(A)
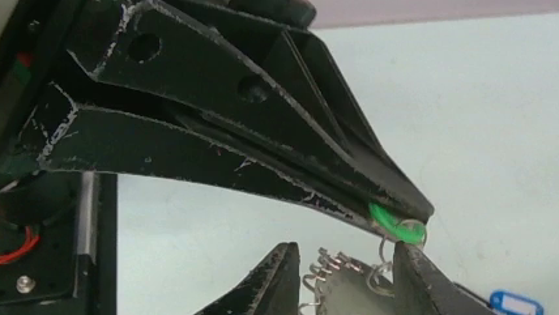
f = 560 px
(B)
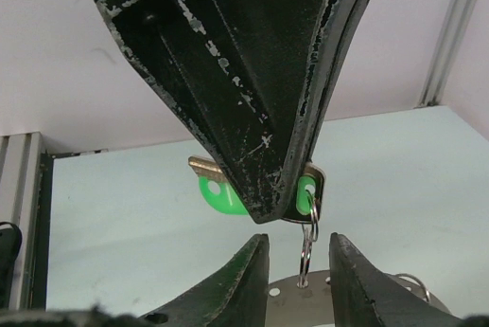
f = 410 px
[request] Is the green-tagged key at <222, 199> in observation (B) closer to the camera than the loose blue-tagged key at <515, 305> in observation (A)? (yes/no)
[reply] Yes
